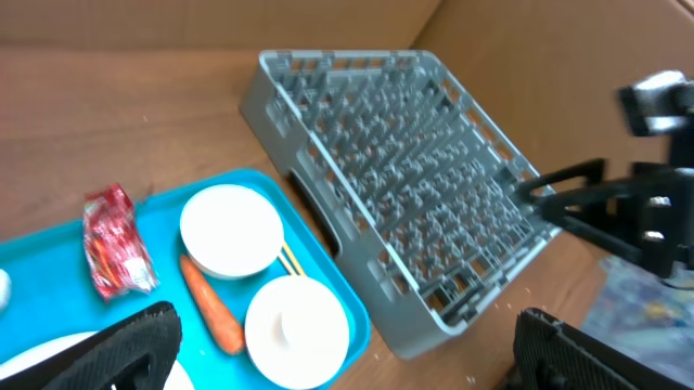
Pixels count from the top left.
Prompt: my fingertips and the white plate @ (232, 231): how far apart? Use m. Answer in JSON.
Response: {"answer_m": 0.360}

Prompt: Relative to the gripper, how far over to the left or right is the tray @ (56, 308)? Use m. Answer in JSON. Count right as positive.
Response: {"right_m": -0.283}

Prompt: What is the separation between the fingertips and the red crinkled snack wrapper? Use m. Answer in JSON.
Response: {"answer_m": 0.379}

Prompt: What is the depth gap between the gripper fingertips and the tray @ (56, 308), along the approach direction only? Use m. Answer in JSON.
Response: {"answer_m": 0.185}

